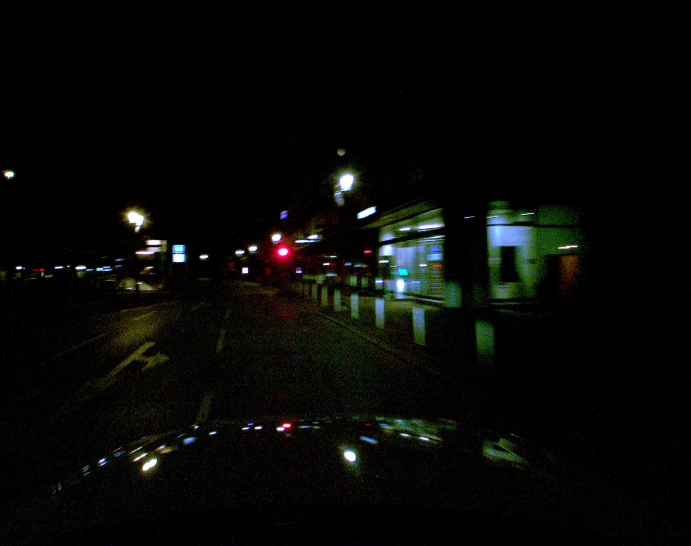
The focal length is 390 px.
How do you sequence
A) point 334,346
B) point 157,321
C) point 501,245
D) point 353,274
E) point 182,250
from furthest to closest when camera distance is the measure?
point 182,250
point 353,274
point 501,245
point 157,321
point 334,346

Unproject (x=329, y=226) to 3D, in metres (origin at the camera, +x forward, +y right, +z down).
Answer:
(24.27, -1.03, -2.86)

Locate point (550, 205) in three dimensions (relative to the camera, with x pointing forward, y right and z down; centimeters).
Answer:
(1375, 690, -225)

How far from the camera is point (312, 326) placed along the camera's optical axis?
1037 centimetres

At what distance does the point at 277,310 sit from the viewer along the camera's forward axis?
47.5ft

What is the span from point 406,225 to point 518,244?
5.76 meters

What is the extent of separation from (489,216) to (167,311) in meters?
12.3

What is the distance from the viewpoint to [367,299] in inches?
695

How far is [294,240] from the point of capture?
37.3 metres

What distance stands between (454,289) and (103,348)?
10.5 m

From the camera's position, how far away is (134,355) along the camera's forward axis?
7039 mm

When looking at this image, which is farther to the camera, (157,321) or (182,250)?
(182,250)

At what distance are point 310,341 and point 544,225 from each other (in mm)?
9634

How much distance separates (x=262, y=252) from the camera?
71697 millimetres

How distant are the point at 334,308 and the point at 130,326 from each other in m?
6.47

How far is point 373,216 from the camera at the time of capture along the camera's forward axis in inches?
631

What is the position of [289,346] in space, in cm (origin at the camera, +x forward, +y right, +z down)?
(770, -111, 142)

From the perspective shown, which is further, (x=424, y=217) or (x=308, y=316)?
(x=424, y=217)

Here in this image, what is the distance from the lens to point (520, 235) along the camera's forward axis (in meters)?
14.3

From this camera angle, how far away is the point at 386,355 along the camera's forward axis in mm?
6818

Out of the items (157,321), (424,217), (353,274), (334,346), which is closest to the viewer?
(334,346)

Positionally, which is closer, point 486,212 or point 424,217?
point 486,212

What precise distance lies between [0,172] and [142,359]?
1177 centimetres
